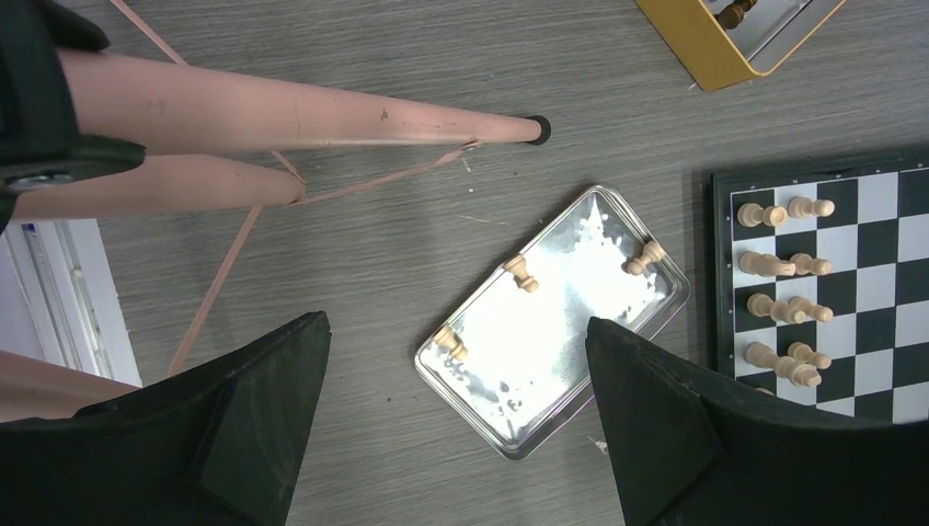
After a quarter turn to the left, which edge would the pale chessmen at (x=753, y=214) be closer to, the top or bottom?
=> top
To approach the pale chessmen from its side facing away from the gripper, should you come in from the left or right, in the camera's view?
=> right
